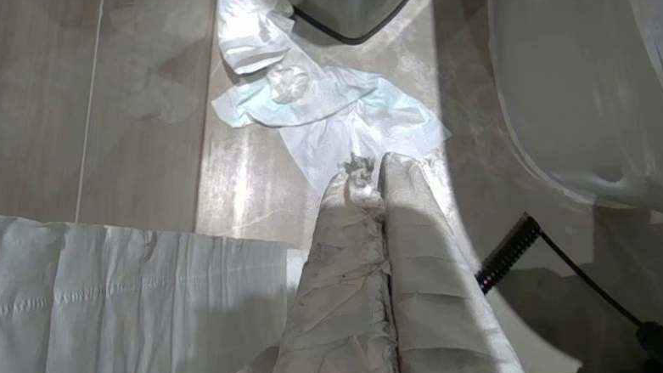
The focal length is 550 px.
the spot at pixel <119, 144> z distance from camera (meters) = 0.420
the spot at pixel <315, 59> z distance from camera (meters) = 0.647
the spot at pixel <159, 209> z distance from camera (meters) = 0.509
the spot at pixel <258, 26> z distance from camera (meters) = 0.632
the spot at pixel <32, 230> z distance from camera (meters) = 0.145
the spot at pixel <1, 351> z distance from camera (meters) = 0.134
